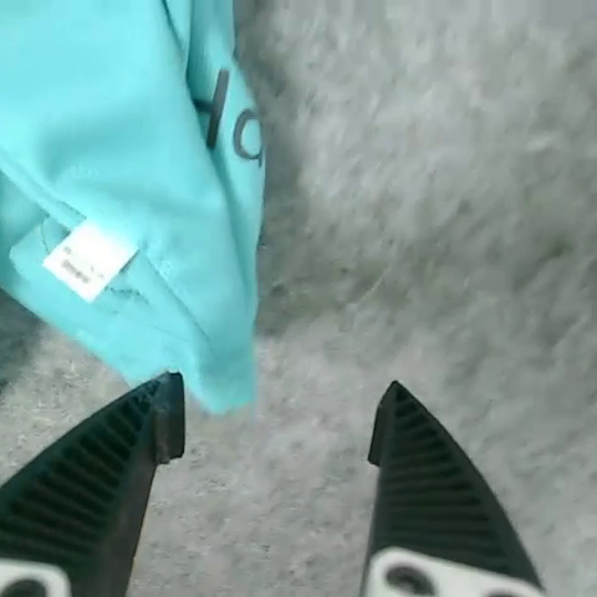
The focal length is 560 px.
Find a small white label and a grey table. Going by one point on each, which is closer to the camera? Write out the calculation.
Small white label: pixel (77, 263), depth ~ 14.7 cm
Grey table: pixel (459, 188), depth ~ 16.9 cm
Depths: 14.7 < 16.9
Answer: small white label
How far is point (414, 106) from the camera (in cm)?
16.0
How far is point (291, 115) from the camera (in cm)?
16.1
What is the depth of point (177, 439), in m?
0.125
